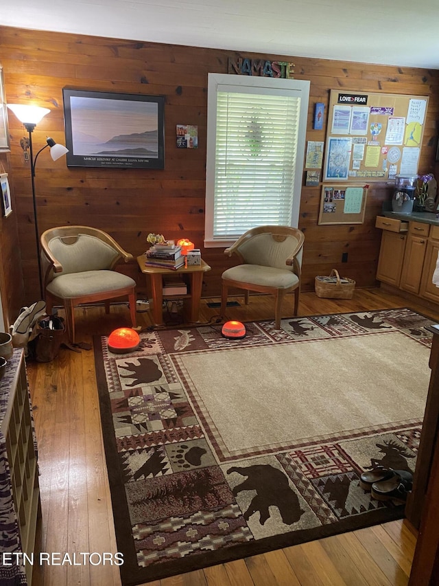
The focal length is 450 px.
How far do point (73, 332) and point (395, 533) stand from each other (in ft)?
8.56

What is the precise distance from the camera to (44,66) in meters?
3.74

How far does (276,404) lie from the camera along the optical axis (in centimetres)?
277

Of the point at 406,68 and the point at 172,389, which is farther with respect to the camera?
the point at 406,68

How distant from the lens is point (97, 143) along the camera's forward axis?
4.01 meters

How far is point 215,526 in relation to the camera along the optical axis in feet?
6.07

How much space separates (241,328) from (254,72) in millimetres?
2430

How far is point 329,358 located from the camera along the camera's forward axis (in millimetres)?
3416

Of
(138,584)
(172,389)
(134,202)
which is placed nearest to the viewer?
(138,584)

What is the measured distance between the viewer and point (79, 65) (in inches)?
150

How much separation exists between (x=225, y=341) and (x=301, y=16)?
2434mm

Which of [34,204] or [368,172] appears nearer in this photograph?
[34,204]

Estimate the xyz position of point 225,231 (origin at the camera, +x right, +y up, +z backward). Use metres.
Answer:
(0.06, 0.64, -4.63)

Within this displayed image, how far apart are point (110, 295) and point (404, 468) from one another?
2.44 metres

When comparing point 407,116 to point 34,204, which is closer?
point 34,204

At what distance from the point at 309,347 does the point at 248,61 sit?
2711 mm

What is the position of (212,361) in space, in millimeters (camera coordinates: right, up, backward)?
(-54, -507, -3346)

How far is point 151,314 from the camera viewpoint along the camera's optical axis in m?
4.25

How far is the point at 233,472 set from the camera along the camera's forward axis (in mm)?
2170

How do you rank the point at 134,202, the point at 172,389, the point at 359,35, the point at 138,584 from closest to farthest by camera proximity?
the point at 138,584 → the point at 172,389 → the point at 359,35 → the point at 134,202

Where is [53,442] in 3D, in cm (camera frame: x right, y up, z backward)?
(-87, -79, -237)

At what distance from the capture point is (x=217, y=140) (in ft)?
14.3

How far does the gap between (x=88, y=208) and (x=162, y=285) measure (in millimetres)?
1029
